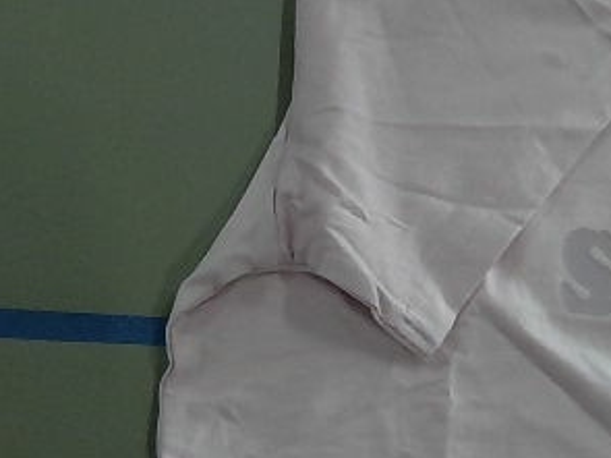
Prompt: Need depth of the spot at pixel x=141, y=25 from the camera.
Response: That's 369mm.

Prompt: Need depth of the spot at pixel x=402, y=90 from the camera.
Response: That's 377mm.

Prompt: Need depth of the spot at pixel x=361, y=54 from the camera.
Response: That's 378mm.

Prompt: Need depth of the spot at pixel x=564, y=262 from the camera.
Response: That's 368mm.

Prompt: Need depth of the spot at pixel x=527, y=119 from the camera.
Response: That's 382mm.

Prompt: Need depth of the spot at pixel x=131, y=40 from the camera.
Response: That's 367mm.

